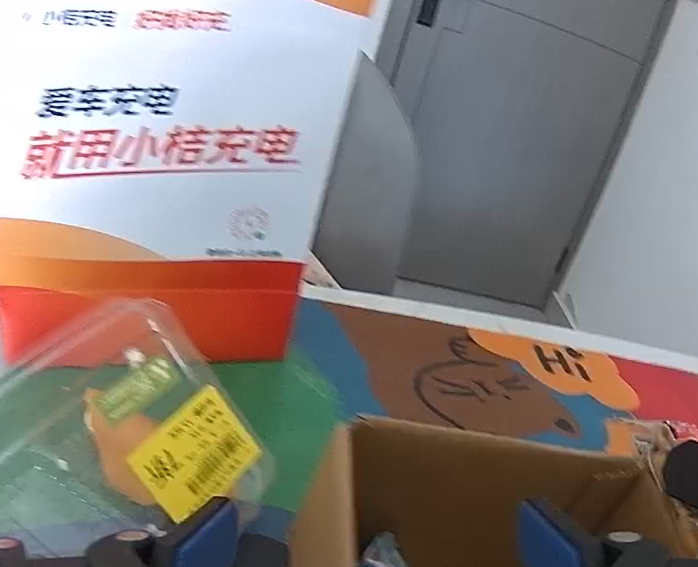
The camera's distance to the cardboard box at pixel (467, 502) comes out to 10 in.
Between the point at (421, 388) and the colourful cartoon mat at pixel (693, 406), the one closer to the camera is the point at (421, 388).
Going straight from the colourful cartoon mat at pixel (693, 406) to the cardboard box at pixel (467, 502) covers 15 in.
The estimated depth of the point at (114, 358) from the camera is 9 in.
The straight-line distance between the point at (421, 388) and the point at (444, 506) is 7 in.
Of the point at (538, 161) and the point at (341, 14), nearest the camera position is the point at (341, 14).
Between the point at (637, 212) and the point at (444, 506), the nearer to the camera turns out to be the point at (444, 506).
